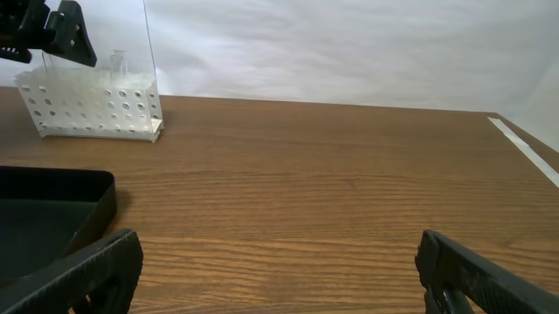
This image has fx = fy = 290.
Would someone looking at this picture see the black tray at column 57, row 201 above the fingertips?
yes

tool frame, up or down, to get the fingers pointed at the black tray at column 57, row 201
down

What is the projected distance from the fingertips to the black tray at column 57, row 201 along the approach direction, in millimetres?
194 millimetres

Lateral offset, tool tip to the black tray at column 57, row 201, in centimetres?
left by 26.5 centimetres

